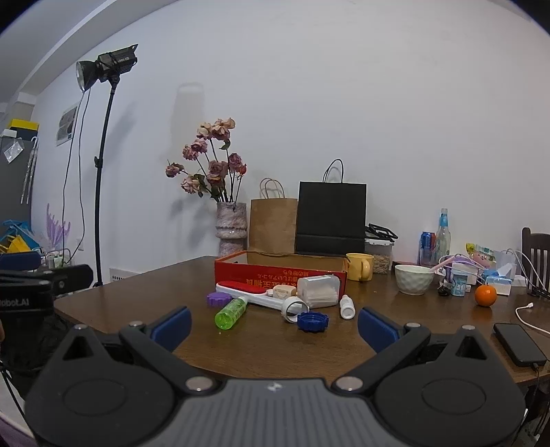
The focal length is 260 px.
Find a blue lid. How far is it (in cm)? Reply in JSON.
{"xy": [312, 321], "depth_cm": 41.6}
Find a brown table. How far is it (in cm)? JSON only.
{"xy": [138, 309], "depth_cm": 45.9}
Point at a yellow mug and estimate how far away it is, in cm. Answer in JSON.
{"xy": [359, 266], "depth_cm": 77.2}
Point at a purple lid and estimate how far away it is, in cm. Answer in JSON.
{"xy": [219, 298], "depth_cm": 52.0}
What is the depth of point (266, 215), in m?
1.041
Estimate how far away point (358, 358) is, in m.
0.326
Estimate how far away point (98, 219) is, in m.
0.962
